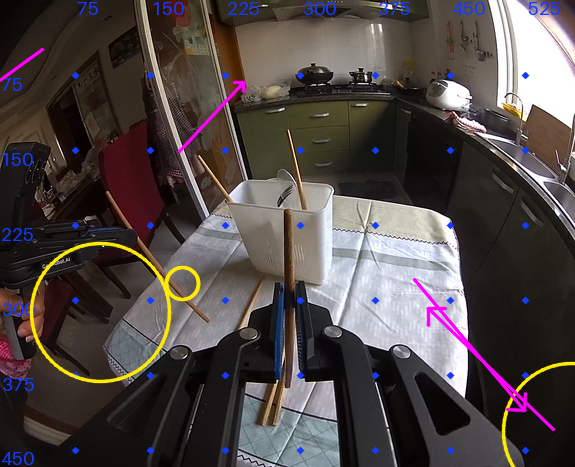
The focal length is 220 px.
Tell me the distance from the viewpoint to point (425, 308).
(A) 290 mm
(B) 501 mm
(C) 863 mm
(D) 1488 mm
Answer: A
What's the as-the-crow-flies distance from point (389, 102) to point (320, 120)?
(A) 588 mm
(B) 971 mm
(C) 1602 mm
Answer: A
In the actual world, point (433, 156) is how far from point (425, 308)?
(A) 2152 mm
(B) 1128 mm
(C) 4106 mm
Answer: B
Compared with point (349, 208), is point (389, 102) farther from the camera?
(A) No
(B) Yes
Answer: B
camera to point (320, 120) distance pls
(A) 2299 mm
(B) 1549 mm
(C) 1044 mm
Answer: B
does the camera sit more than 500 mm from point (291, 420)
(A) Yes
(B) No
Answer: B
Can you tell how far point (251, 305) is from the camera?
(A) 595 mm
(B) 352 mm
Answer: B
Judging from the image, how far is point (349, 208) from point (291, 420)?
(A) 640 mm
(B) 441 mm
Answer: B
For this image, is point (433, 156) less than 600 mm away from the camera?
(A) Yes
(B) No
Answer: B
